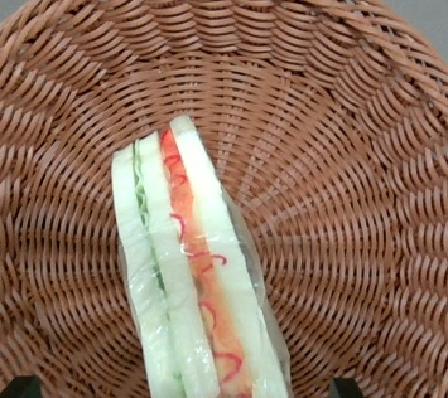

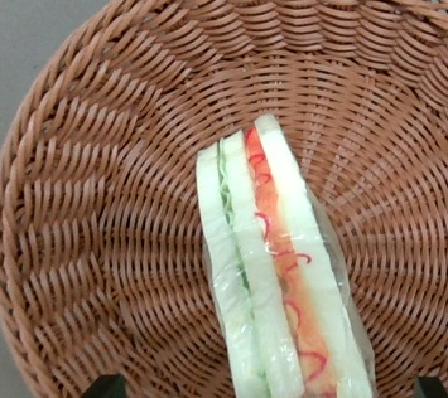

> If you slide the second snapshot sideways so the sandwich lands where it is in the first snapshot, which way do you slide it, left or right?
left
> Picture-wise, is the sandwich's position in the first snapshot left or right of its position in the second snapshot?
left
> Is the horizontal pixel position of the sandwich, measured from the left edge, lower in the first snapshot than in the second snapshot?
yes
